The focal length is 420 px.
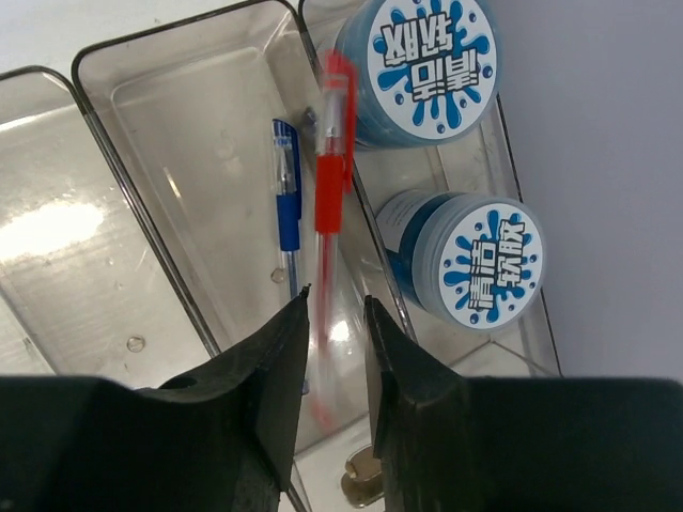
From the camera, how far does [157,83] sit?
0.191 m

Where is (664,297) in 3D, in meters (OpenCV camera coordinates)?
(0.185, 0.024, 0.234)

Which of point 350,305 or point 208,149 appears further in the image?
point 350,305

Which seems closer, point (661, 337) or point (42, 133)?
point (42, 133)

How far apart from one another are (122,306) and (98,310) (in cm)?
1.0

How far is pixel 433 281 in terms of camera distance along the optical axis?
0.596 feet

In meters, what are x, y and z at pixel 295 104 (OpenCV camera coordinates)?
(-0.023, -0.075, 0.208)

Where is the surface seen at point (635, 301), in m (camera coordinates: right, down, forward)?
(0.182, 0.028, 0.252)

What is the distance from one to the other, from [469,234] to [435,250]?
17 millimetres

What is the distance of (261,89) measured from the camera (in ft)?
0.678

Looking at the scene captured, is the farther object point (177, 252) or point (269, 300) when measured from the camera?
point (269, 300)

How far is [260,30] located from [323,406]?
0.204 metres

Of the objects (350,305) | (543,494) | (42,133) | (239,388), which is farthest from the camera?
(350,305)

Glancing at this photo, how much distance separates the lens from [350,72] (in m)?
0.157

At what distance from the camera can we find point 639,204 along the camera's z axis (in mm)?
225

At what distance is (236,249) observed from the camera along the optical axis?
0.218m

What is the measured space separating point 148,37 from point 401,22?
88 millimetres

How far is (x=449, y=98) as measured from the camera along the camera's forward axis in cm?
16.4

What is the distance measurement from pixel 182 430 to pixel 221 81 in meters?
0.189

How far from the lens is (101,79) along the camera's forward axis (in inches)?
7.12

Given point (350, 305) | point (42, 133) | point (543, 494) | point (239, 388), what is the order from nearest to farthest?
point (543, 494)
point (239, 388)
point (42, 133)
point (350, 305)

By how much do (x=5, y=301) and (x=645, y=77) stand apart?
314 mm

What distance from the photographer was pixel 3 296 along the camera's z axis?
0.615 feet
